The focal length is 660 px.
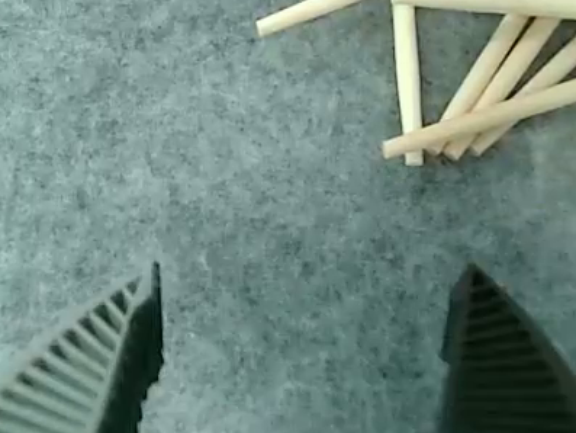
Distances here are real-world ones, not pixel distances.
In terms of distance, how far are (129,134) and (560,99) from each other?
9.6 centimetres

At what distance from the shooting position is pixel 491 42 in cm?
15.0

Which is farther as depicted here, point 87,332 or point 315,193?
point 315,193

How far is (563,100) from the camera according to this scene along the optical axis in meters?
0.147

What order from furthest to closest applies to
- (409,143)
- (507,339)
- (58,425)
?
(409,143) → (507,339) → (58,425)

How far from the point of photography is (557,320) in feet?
0.471

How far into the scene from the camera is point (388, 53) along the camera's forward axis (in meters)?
0.154

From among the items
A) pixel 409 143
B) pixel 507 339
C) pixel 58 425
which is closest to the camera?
pixel 58 425

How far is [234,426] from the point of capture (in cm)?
14.2

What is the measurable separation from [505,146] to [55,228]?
4.06 inches

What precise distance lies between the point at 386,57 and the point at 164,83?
0.053 meters

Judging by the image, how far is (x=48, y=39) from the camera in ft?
0.517

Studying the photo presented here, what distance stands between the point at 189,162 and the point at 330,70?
0.039 metres

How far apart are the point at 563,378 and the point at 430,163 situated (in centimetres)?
6.1

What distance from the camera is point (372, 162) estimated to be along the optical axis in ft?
0.492

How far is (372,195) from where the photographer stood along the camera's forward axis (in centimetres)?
14.9

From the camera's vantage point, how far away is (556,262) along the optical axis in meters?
0.146

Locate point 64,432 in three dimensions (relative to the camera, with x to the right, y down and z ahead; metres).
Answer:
(-0.028, 0.027, 0.084)

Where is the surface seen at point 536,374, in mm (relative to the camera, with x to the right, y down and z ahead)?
(35, 22, 101)

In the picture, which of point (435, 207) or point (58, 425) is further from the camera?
point (435, 207)

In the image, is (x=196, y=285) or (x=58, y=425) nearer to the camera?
(x=58, y=425)

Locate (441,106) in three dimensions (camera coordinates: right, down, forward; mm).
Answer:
(34, -25, 152)

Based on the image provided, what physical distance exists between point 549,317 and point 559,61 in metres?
0.054
